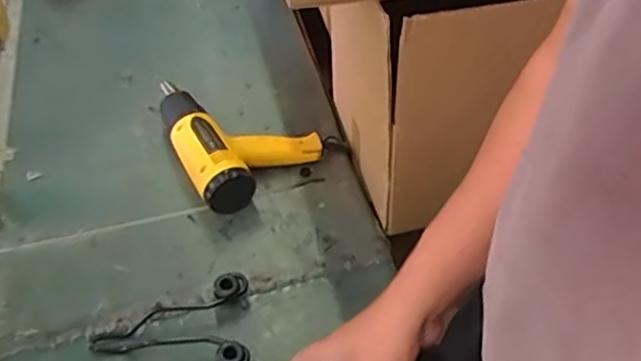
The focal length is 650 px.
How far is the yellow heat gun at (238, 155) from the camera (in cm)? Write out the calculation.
Endpoints: (159, 87), (346, 149)
True size ≈ 30.2 cm
Size in the image = √((346 − 159)² + (149 − 87)²) = 197 px
Depth = focal length × true size ÷ size in the image = 650 × 30.2 ÷ 197 = 99.6 cm
